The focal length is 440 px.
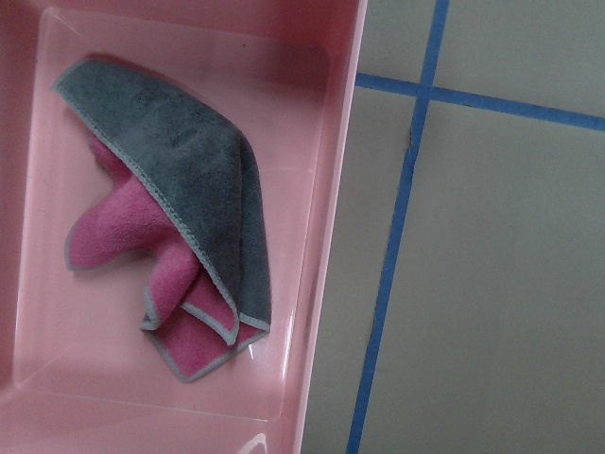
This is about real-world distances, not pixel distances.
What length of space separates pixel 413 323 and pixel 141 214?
0.227 metres

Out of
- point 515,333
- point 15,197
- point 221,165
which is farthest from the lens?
point 515,333

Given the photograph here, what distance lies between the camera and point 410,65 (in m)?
0.337

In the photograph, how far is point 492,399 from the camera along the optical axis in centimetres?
36.5

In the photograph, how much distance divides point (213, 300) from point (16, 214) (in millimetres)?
168

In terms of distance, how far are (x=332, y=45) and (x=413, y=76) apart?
68 mm

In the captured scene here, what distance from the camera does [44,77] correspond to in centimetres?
33.3

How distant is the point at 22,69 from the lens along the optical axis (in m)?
0.319

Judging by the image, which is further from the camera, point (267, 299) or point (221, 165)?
point (267, 299)

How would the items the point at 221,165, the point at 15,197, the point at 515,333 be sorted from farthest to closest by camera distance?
the point at 515,333
the point at 15,197
the point at 221,165

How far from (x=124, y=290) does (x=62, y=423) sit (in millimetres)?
108

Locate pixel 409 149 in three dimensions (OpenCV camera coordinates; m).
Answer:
(0.083, -0.060, 0.344)

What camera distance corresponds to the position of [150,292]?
1.001 ft

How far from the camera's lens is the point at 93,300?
351 millimetres

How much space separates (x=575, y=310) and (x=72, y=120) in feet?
1.410

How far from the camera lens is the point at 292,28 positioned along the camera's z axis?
12.23 inches

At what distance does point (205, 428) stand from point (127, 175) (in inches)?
8.11

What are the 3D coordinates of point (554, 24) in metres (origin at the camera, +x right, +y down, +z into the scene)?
(0.193, -0.155, 0.335)

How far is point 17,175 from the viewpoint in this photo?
0.330m

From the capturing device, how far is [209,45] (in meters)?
0.332

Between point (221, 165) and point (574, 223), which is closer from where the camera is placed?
point (221, 165)

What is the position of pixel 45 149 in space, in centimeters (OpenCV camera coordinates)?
(-20.0, -5.9, 33.8)

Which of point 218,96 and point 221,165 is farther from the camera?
point 218,96
